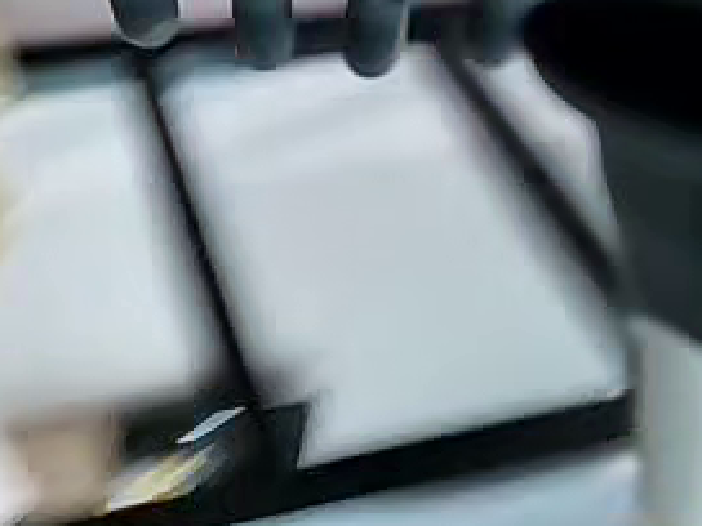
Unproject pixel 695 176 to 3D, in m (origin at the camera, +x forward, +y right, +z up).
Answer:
(0.056, 0.025, 0.006)

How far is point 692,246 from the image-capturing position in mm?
62

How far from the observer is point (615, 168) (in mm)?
63

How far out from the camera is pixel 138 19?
21.8 centimetres

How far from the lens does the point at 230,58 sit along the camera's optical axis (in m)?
0.411

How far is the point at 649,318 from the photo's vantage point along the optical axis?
0.241 feet

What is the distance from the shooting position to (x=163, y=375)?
12.48 inches

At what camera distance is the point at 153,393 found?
31.3 cm

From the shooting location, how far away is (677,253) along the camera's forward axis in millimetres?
64

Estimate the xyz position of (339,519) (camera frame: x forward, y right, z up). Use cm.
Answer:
(26.1, -0.3, -8.1)

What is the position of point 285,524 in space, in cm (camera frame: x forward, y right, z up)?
(25.9, -2.0, -8.2)

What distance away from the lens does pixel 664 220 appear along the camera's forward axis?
6.2cm
